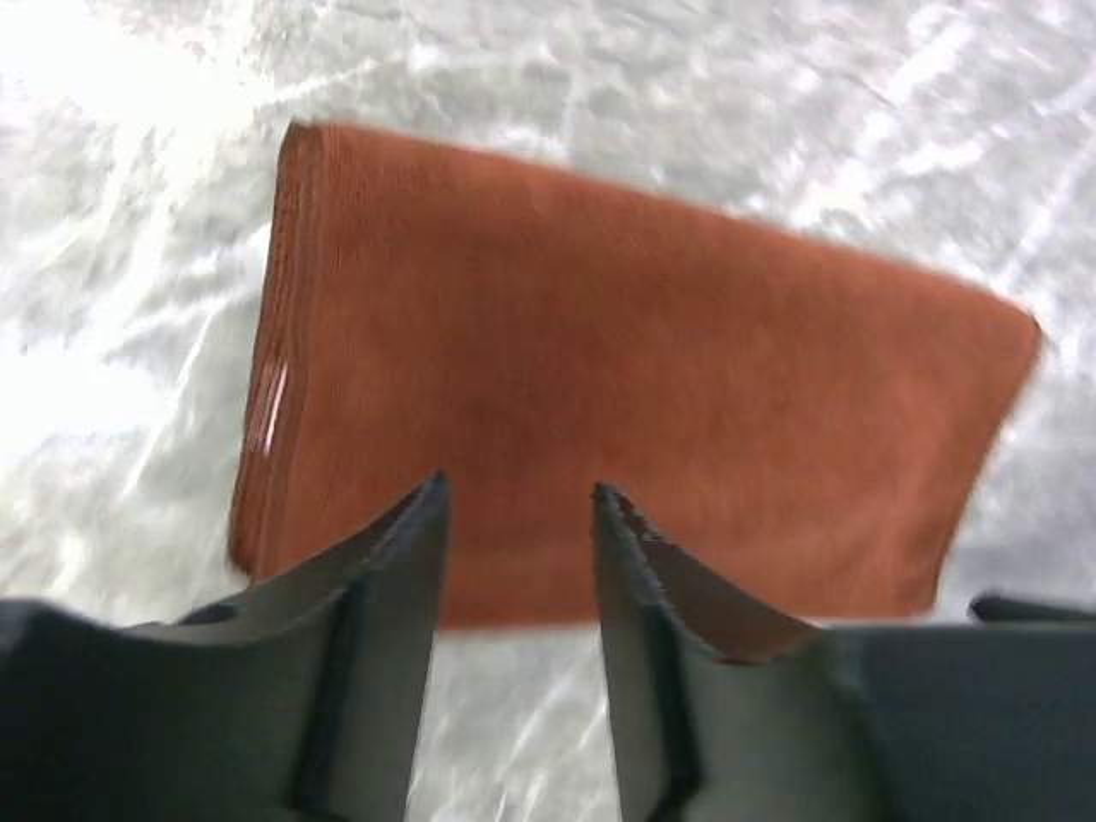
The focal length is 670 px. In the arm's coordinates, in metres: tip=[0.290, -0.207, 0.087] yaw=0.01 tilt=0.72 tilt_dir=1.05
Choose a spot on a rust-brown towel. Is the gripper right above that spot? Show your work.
Rust-brown towel: at (526, 329)
Spot straight below the gripper: (442, 420)
Error right in the image ~ 0.026 m
Error up in the image ~ 0.028 m
Image right, in the arm's axes = (cos(yaw), sin(yaw)) = (cos(0.01), sin(0.01)) = (1.000, 0.010)
Image up, in the arm's axes = (-sin(yaw), cos(yaw)) = (-0.010, 1.000)
Move = error right * image right + error up * image up = 0.026 * (1.000, 0.010) + 0.028 * (-0.010, 1.000) = (0.026, 0.028) m
Target = tip + move = (0.290, -0.207) + (0.026, 0.028) = (0.316, -0.179) m
Distance to move = sqrt(0.026**2 + 0.028**2) = 0.038 m
Lined up (within 0.02 m)? 0.038 >= 0.02, so no
